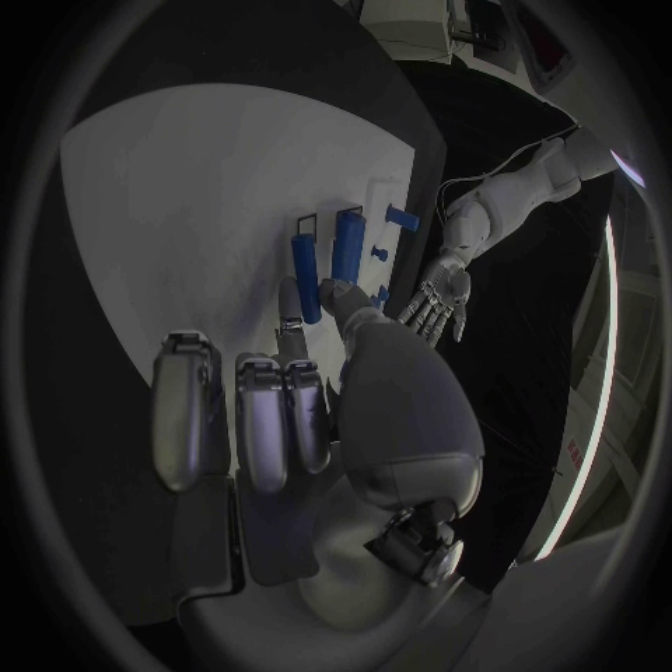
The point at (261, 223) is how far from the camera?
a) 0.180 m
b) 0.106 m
b
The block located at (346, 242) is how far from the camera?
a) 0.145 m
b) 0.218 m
a
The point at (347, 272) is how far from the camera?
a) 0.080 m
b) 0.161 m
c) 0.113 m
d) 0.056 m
b
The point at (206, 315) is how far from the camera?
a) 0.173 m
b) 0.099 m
b
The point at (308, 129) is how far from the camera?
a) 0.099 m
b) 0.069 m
a
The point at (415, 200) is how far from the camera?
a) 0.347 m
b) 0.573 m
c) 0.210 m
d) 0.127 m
a
